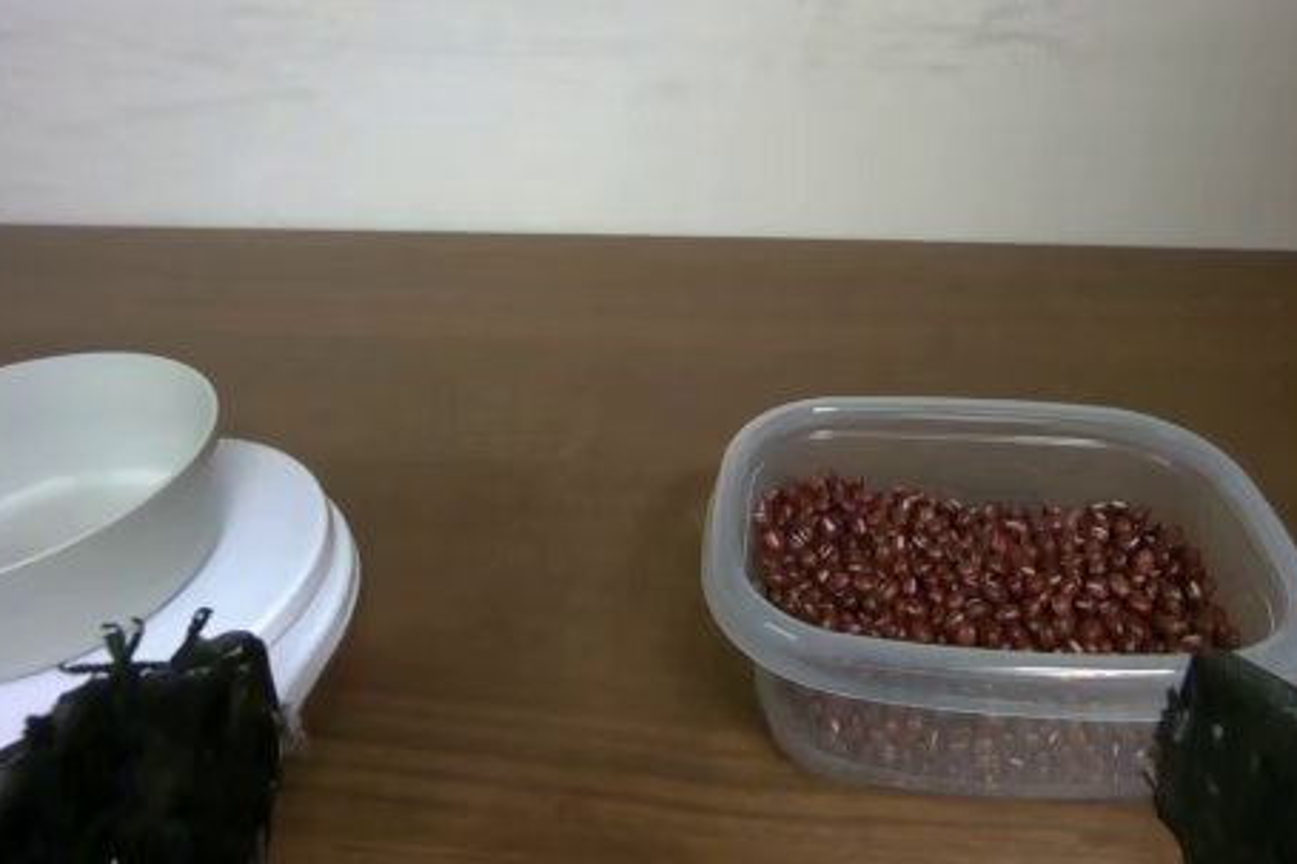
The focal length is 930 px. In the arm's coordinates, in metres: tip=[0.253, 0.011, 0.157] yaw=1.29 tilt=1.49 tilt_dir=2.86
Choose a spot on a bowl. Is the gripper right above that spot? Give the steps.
Bowl: pixel (21, 520)
Where the gripper would land: below the picture
Error right in the picture ≈ -0.247 m
Error up in the picture ≈ 0.177 m
Picture right, in the arm's axes = (cos(yaw), sin(yaw)) = (cos(1.29), sin(1.29)) = (0.277, 0.961)
Picture up, in the arm's axes = (-sin(yaw), cos(yaw)) = (-0.961, 0.277)
Move = error right × picture right + error up × picture up = -0.247 × (0.277, 0.961) + 0.177 × (-0.961, 0.277) = (-0.239, -0.188) m
New position = tip + move = (0.253, 0.011) + (-0.239, -0.188) = (0.014, -0.177) m
Distance to move = √((-0.239)² + (-0.188)²) = 0.304 m
Lined up (within 0.02 m)? 0.304 ≥ 0.02, so no
